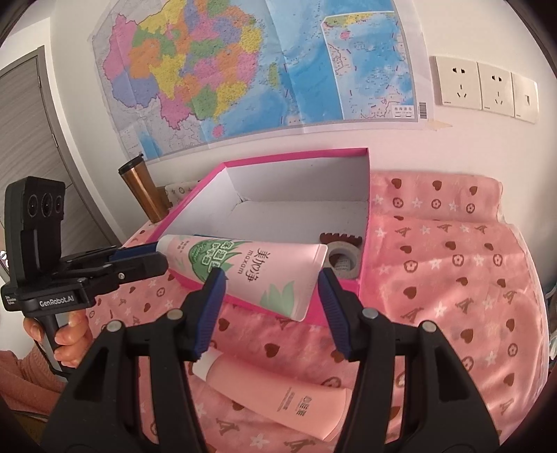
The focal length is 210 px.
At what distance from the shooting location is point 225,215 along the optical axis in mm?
451

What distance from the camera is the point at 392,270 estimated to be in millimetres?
241

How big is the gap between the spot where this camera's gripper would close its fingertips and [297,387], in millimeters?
130

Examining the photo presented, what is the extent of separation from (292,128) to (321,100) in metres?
0.079

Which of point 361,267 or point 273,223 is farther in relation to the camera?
point 273,223

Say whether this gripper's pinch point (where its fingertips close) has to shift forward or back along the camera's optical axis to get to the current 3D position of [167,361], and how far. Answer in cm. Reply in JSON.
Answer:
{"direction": "back", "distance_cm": 7.8}

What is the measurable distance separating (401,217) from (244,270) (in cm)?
30.9

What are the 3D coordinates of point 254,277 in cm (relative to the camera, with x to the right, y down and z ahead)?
(-0.9, 3.5, 12.3)

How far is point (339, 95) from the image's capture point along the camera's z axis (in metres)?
0.299

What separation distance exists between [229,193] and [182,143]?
8.49 inches

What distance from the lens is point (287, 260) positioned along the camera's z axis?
0.402 feet

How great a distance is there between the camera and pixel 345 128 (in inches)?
13.12

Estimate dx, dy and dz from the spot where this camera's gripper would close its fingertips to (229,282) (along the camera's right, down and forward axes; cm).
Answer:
(-2.7, 0.4, 0.2)

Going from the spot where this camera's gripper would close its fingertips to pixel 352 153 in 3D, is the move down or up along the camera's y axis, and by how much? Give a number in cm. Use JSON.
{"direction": "up", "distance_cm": 13.8}

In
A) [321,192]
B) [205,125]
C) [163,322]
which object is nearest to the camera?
[163,322]

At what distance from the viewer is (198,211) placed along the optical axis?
15.08 inches

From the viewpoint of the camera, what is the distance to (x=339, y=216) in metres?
0.355

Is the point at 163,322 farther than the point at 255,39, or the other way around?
the point at 255,39

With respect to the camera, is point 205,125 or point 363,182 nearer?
point 363,182

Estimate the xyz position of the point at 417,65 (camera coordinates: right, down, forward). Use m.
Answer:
(0.226, -0.235, 0.205)

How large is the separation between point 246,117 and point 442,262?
1.400 feet

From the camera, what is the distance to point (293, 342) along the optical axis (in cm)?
21.5

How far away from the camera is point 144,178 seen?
0.512 metres

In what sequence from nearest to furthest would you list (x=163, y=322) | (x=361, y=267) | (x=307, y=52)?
(x=163, y=322) → (x=361, y=267) → (x=307, y=52)

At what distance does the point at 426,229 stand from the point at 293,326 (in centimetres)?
25.3

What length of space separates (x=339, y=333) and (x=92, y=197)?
1609mm

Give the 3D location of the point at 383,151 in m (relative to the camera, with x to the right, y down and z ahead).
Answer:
(0.199, -0.118, 0.326)
